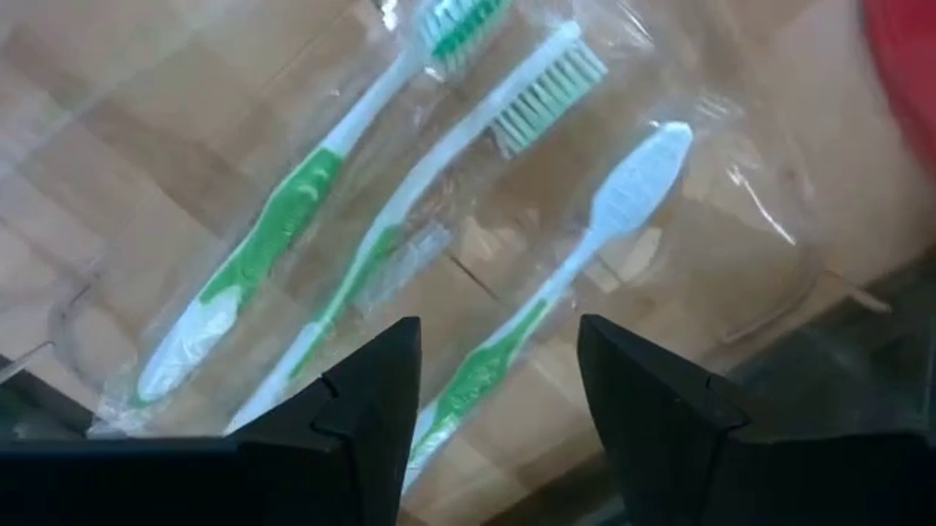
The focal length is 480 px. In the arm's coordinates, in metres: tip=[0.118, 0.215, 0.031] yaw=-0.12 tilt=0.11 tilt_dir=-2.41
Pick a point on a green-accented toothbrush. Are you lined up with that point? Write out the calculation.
Green-accented toothbrush: pixel (641, 180)
Going straight down, the gripper lands at: (510, 266)
Offset right in the image ≈ 0.031 m
Offset up in the image ≈ 0.031 m
Image right, in the arm's axes = (cos(yaw), sin(yaw)) = (cos(-0.12), sin(-0.12)) = (0.993, -0.120)
Image up, in the arm's axes = (-sin(yaw), cos(yaw)) = (0.120, 0.993)
Move = offset right × image right + offset up × image up = 0.031 × (0.993, -0.120) + 0.031 × (0.120, 0.993) = (0.035, 0.027) m
Target = tip + move = (0.118, 0.215) + (0.035, 0.027) = (0.153, 0.242) m
Distance to move = √(0.035² + 0.027²) = 0.044 m
Lined up (within 0.02 m)? 0.044 ≥ 0.02, so no
